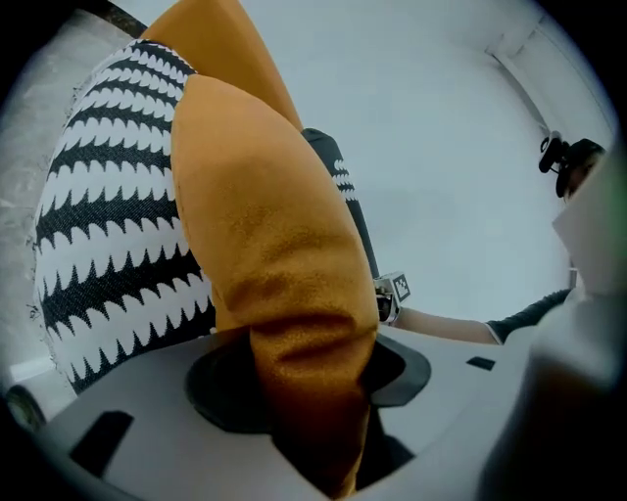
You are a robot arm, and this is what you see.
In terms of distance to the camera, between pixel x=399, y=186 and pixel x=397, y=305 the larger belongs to pixel x=399, y=186.
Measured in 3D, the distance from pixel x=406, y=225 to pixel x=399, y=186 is 19 cm.
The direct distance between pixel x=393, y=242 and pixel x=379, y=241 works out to 7 cm.
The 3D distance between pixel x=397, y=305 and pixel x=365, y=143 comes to 76 cm.
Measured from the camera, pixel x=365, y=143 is 64 cm away.
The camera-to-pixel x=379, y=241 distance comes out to 67 cm.
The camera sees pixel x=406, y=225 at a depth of 62 cm.
